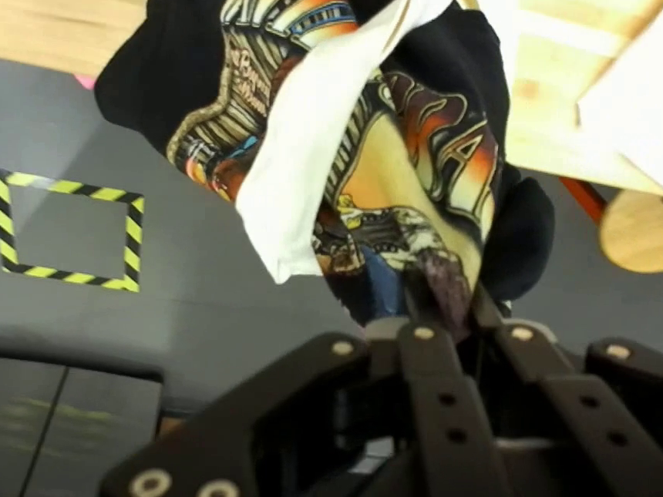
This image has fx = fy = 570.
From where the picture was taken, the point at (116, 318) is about 2.20 m away.
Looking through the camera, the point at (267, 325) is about 2.29 m away.
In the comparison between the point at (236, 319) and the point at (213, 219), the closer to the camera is the point at (213, 219).
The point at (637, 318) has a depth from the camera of 2.34 m.
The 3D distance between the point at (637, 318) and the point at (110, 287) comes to 2.12 m.
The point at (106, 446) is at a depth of 2.11 m.
